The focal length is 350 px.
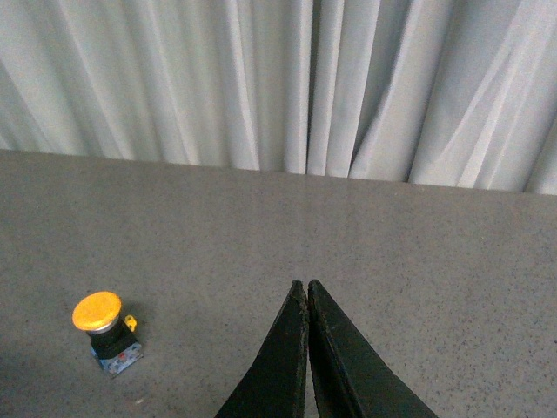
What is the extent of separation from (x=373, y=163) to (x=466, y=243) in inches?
7.91

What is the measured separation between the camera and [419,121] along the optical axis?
0.54 metres

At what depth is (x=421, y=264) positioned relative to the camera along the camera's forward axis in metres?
0.43

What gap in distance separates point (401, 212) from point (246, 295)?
0.907 ft

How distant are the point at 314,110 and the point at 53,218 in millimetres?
440

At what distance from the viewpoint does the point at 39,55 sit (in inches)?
24.39

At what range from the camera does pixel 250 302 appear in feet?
1.28

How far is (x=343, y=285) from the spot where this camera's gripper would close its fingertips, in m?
0.32

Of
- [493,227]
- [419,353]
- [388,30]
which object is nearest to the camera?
[419,353]

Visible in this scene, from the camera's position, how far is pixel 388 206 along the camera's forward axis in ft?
1.77

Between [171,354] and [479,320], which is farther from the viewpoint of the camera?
[479,320]

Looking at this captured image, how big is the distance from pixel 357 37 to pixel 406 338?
376 mm

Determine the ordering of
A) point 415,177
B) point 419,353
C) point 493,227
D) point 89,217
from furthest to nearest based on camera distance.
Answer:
point 415,177, point 89,217, point 493,227, point 419,353

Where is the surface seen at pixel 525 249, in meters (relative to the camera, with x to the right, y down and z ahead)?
(0.323, 0.048, 0.450)

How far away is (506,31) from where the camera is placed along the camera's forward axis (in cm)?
40.8

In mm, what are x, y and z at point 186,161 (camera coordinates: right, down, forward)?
(-179, -100, 672)

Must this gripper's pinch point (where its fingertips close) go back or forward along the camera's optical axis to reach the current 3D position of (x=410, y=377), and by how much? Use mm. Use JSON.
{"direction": "forward", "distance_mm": 212}

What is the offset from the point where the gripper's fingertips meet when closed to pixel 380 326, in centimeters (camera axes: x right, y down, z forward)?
(9.8, 9.6, 25.9)

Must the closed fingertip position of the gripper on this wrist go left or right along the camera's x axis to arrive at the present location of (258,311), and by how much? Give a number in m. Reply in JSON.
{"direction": "left", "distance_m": 0.031}

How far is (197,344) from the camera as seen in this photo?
347 millimetres

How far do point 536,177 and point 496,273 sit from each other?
246mm

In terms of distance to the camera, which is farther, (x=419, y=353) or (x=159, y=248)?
(x=159, y=248)

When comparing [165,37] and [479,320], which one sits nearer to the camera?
[479,320]

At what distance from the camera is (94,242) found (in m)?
0.48

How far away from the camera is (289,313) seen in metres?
0.08

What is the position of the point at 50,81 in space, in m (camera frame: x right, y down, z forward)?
(-0.429, -0.248, 0.646)

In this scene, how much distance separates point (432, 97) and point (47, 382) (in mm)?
580
